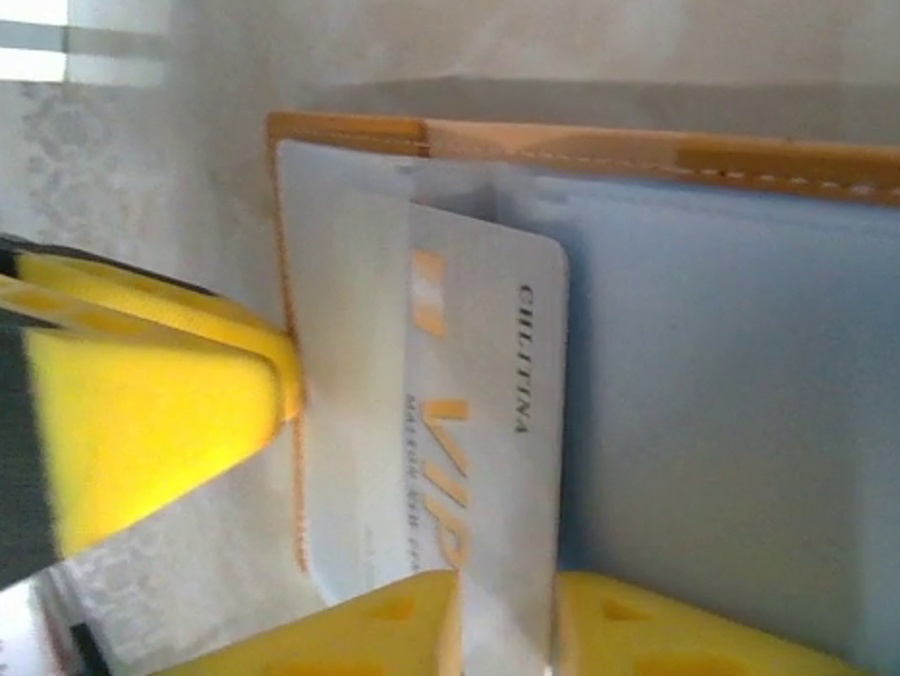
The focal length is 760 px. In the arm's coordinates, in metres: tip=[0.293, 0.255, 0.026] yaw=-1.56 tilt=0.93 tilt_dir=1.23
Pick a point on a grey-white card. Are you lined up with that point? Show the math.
Grey-white card: pixel (489, 414)
Where the gripper would land if lowered vertically: (531, 603)
Gap right in the picture ≈ -0.009 m
Gap up in the picture ≈ 0.022 m
Picture right, in the arm's axes = (cos(yaw), sin(yaw)) = (cos(-1.56), sin(-1.56)) = (0.011, -1.000)
Picture up, in the arm's axes = (-sin(yaw), cos(yaw)) = (1.000, 0.011)
Move = gap right × picture right + gap up × picture up = -0.009 × (0.011, -1.000) + 0.022 × (1.000, 0.011) = (0.022, 0.009) m
Target = tip + move = (0.293, 0.255) + (0.022, 0.009) = (0.315, 0.264) m
Length of the move = √(0.022² + 0.009²) = 0.024 m
Lined up (within 0.02 m)? 0.024 ≥ 0.02, so no
